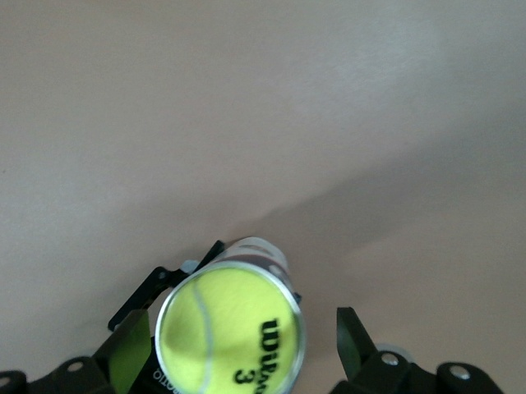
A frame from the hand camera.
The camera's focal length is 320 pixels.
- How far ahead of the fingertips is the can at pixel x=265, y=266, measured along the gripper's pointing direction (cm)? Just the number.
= 2.4
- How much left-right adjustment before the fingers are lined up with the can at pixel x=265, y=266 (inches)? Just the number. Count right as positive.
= 0.5
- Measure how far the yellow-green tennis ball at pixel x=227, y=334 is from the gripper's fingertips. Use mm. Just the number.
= 14
